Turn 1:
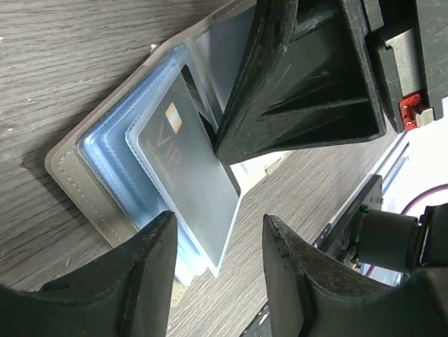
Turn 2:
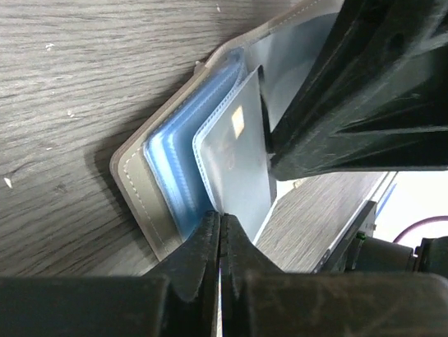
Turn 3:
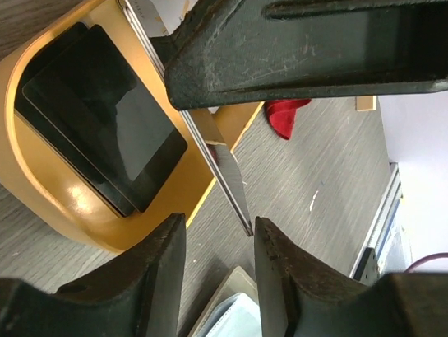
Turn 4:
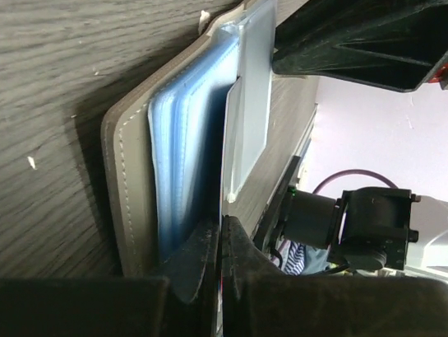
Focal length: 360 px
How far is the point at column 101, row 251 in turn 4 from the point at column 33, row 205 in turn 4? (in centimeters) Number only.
3.2
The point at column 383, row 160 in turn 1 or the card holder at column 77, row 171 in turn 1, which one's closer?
card holder at column 77, row 171 in turn 1
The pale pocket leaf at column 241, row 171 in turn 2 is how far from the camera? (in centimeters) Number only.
15.3
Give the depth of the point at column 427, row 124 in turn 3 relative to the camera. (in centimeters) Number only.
58.3
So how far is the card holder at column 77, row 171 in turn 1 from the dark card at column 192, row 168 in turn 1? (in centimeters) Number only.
5.5
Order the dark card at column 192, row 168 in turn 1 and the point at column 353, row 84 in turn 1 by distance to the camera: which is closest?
point at column 353, row 84 in turn 1
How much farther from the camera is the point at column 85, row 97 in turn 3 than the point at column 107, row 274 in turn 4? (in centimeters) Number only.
6.5
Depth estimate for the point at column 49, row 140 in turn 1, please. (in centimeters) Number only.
12.3
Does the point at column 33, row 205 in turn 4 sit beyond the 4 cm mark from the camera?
Yes
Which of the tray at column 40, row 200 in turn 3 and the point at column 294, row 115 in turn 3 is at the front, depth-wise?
tray at column 40, row 200 in turn 3
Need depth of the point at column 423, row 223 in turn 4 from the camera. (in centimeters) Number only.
35.3
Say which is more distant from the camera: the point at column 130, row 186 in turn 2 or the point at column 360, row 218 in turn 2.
point at column 360, row 218 in turn 2
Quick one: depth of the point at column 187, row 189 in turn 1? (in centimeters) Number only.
15.9
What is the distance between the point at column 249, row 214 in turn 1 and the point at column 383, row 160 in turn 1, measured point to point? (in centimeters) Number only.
34.2
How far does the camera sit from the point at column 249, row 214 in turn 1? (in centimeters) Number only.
23.6
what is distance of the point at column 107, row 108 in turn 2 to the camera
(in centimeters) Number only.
11.1
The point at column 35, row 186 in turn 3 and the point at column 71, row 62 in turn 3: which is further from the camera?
point at column 71, row 62 in turn 3
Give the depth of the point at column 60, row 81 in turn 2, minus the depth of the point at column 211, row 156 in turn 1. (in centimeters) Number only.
-7.9
